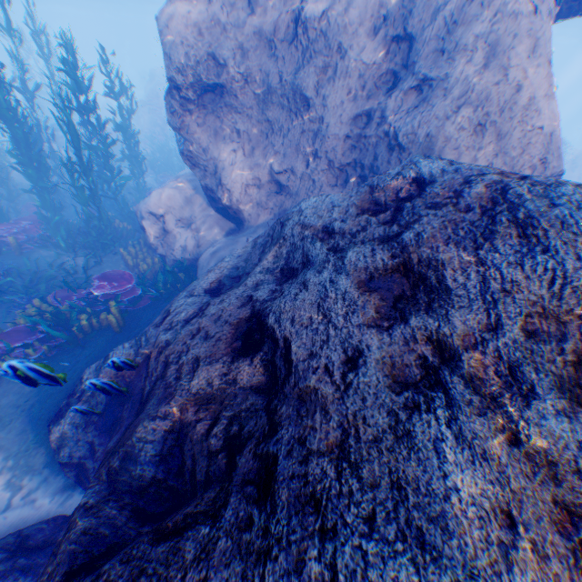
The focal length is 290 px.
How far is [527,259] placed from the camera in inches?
99.5

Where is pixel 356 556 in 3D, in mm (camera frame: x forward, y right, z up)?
(1661, 376, -1518)

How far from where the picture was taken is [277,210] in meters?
8.21

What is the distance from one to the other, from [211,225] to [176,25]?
15.4 feet

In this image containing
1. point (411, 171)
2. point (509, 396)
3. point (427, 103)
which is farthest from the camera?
point (427, 103)

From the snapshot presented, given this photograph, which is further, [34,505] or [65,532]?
[34,505]

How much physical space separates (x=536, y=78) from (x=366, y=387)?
6.99m

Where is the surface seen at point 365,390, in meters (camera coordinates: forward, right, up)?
(2.44, 0.62, -0.84)

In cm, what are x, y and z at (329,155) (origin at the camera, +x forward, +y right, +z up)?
(728, 97, 338)

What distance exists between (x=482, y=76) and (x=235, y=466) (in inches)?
296

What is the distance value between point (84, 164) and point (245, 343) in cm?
919

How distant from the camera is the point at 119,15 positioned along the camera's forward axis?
2495 inches

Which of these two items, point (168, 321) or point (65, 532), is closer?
point (65, 532)

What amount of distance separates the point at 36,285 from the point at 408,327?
10.2 metres

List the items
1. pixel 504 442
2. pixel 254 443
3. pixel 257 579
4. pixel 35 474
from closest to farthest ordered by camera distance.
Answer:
pixel 257 579 < pixel 504 442 < pixel 254 443 < pixel 35 474

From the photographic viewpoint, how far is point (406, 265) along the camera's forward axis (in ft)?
9.90

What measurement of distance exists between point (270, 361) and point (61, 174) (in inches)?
556

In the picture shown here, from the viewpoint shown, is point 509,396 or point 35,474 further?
point 35,474

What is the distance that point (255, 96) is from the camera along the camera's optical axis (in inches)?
302

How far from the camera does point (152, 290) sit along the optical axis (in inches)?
335

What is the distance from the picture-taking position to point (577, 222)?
2.63 metres

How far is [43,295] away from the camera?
328 inches

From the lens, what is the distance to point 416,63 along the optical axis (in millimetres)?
6152
